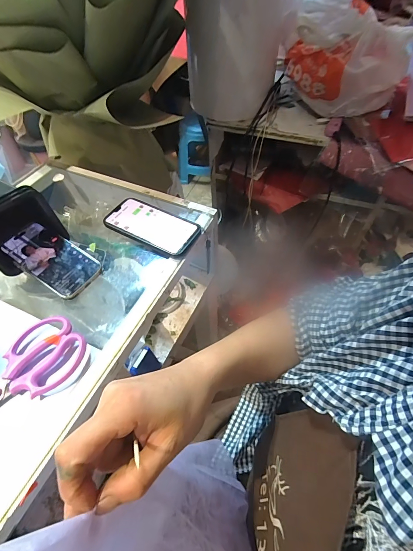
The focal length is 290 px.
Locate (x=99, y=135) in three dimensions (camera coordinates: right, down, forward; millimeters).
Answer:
(-251, -331, 693)

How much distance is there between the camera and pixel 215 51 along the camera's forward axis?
27.90 inches

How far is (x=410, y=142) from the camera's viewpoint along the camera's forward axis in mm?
634

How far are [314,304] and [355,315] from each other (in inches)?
2.69

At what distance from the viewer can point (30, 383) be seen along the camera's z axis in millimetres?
337

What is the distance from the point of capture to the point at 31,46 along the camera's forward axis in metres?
0.465

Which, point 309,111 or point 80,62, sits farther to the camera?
point 309,111

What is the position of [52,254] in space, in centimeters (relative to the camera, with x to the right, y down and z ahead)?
(-23.2, -3.1, 44.4)

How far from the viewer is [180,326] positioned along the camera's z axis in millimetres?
566

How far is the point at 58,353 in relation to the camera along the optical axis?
14.27 inches

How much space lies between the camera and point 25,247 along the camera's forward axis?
1.462 feet

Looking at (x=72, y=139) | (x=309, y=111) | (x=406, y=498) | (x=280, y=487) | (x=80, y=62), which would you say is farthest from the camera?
(x=309, y=111)

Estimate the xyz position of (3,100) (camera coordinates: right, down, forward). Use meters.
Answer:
(-0.362, -0.314, 0.534)

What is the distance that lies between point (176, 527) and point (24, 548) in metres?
0.116

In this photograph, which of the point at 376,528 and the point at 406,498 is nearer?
the point at 406,498

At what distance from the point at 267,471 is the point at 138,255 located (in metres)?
0.396

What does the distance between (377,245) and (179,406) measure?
899 millimetres

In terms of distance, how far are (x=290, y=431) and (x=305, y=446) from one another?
0.026 metres

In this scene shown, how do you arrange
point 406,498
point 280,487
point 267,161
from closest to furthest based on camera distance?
1. point 406,498
2. point 280,487
3. point 267,161

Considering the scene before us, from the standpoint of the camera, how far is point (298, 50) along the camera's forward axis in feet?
2.115

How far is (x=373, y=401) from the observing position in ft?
0.682

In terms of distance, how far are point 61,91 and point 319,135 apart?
1.880ft

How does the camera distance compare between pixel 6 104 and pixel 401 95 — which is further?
pixel 401 95
